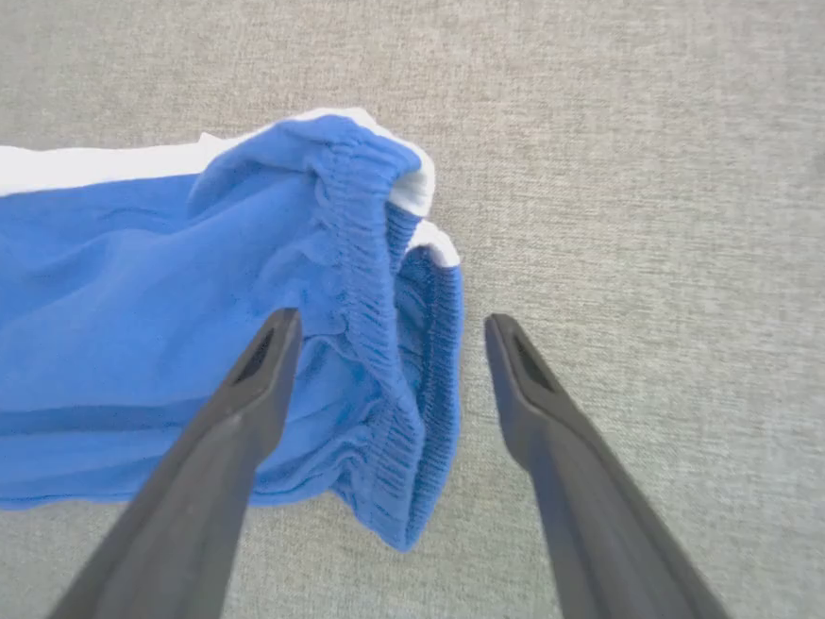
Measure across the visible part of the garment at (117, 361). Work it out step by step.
Real span: about 13.7 cm
Edge pixels: (109, 499), (131, 150)
Span in pixels = sqrt((131 - 109)^2 + (499 - 150)^2) = 350 px
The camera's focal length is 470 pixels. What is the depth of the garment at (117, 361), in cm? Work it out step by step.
Distance = focal length * real span / span in pixels = 470 * 13.7 / 350 = 18.4 cm
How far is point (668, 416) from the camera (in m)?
0.135
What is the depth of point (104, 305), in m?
0.156
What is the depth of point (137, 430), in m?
0.163
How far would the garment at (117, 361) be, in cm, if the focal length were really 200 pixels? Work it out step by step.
Distance = focal length * real span / span in pixels = 200 * 13.7 / 350 = 7.8 cm
